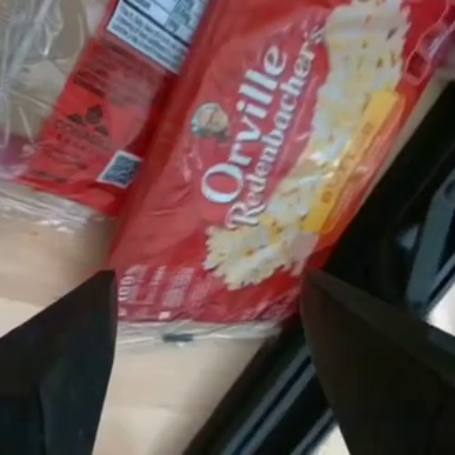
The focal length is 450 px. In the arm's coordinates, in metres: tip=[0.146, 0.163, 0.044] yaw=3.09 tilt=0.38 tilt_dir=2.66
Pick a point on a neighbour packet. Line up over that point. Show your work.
Neighbour packet: at (11, 69)
Going straight down, the gripper lands at: (149, 189)
Offset right in the picture ≈ -0.038 m
Offset up in the picture ≈ 0.043 m
Picture right, in the arm's axes = (cos(yaw), sin(yaw)) = (cos(3.09), sin(3.09)) = (-0.999, 0.052)
Picture up, in the arm's axes = (-sin(yaw), cos(yaw)) = (-0.052, -0.999)
Move = offset right · picture right + offset up · picture up = -0.038 · (-0.999, 0.052) + 0.043 · (-0.052, -0.999) = (0.036, -0.045) m
Goal = tip + move = (0.146, 0.163) + (0.036, -0.045) = (0.182, 0.118) m
Length of the move = √(0.036² + (-0.045)²) = 0.058 m
Lined up before moving (within 0.02 m)? 0.058 ≥ 0.02, so no
